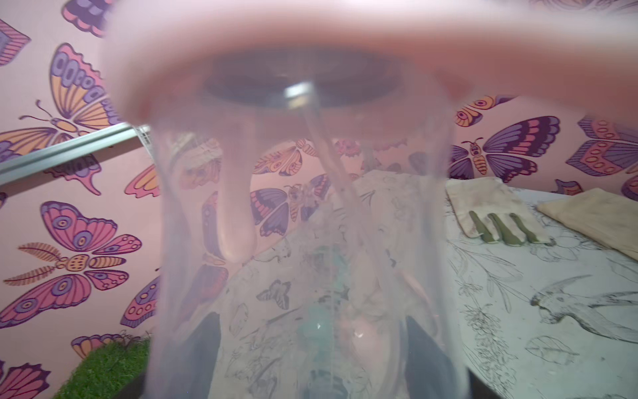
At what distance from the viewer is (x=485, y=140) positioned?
0.590m

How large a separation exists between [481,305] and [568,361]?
0.096m

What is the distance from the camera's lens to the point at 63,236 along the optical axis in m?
0.433

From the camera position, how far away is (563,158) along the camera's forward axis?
490 millimetres

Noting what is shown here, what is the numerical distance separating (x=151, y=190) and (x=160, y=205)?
3.8 centimetres

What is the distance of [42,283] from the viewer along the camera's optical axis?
427mm

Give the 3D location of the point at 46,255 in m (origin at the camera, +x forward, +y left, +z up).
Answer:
(0.423, 0.497, -0.108)

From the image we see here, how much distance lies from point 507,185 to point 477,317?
1.389 ft

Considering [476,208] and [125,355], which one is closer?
[125,355]

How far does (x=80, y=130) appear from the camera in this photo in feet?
1.440

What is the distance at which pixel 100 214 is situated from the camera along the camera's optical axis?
46.0cm

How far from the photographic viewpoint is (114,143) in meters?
0.438

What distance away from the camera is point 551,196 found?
1.641ft

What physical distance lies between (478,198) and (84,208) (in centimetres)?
87.5

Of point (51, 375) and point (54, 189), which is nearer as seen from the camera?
point (54, 189)

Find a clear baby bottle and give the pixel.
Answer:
(310, 207)

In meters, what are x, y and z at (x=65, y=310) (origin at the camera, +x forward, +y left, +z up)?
(0.451, 0.490, -0.218)

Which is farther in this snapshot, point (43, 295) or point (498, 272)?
point (43, 295)
